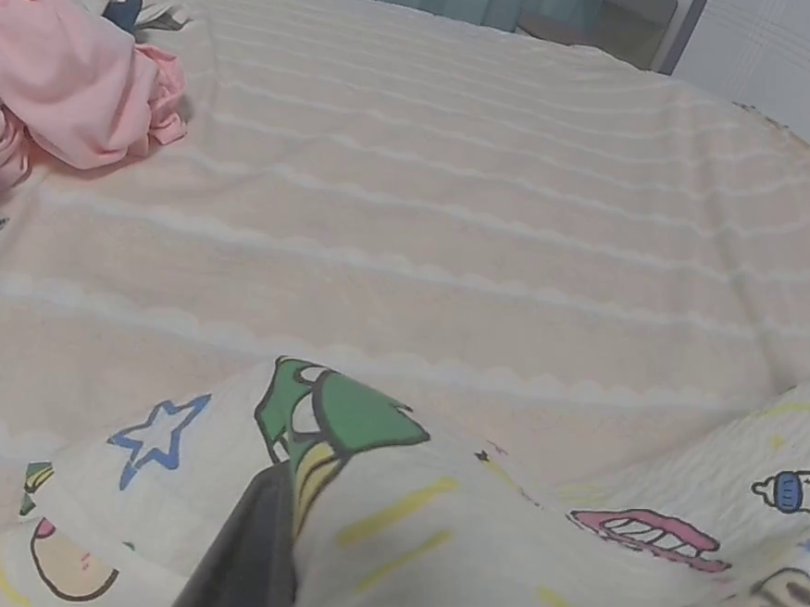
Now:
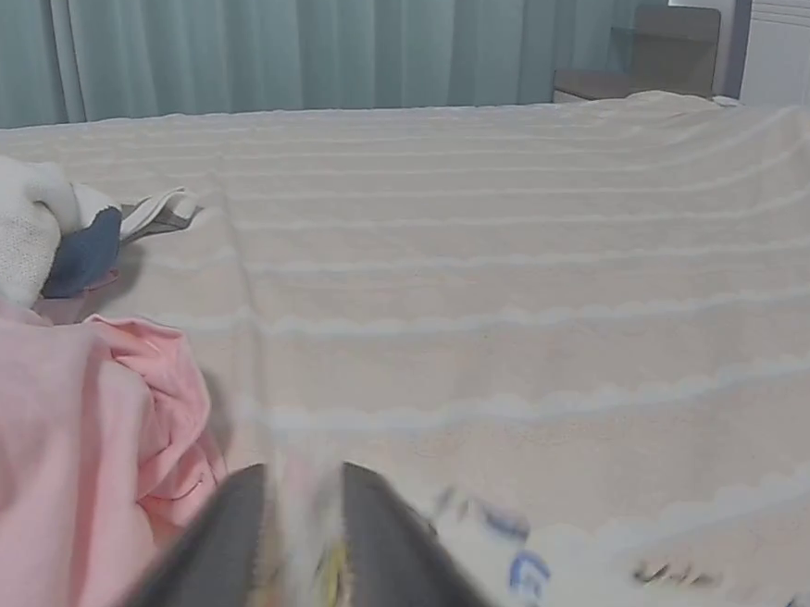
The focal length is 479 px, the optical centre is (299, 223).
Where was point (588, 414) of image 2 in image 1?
[394, 158]
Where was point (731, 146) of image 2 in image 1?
[616, 93]
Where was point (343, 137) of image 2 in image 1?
[312, 5]
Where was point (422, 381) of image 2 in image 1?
[305, 122]
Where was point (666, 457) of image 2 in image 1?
[430, 185]
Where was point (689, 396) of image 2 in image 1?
[463, 173]
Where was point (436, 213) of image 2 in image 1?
[356, 61]
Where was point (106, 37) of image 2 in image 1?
out of view
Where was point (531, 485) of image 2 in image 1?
[346, 168]
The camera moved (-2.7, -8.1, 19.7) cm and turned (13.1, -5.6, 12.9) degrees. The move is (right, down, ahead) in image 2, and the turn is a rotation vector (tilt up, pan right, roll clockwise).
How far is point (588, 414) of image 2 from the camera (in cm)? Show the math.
In image 1: (394, 158)
Lens distortion: too large to triangulate
Estimated depth ~ 20.8 cm
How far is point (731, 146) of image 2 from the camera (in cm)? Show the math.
In image 1: (616, 93)
Lens distortion: too large to triangulate
Estimated depth ~ 52.2 cm
